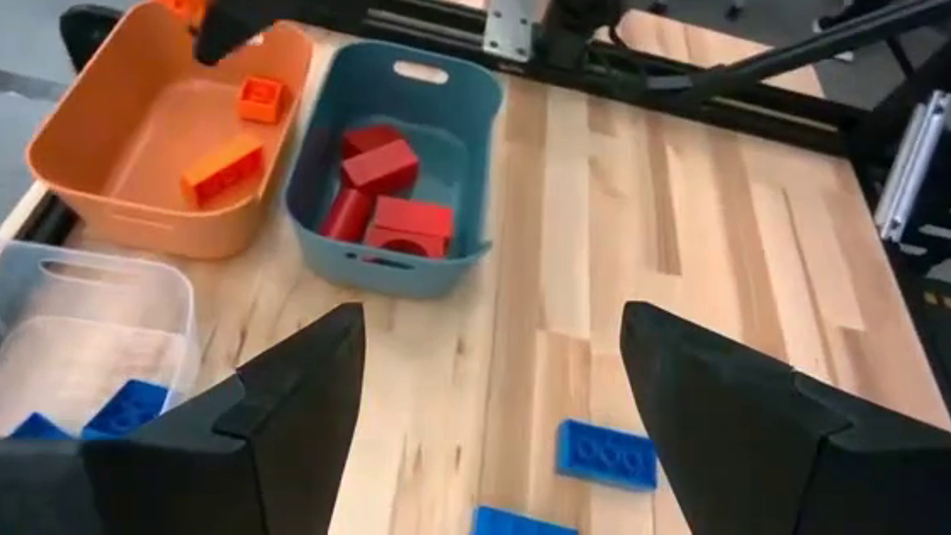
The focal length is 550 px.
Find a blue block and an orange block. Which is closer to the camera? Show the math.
Blue block: at (603, 456), depth ≈ 36.5 cm
Orange block: at (230, 162), depth ≈ 42.3 cm
Comparison: 36.5 < 42.3
Answer: blue block
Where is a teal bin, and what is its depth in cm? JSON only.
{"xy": [442, 109], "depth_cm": 50.3}
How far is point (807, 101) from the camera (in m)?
0.64
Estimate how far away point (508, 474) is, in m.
0.37
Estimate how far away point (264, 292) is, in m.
0.41
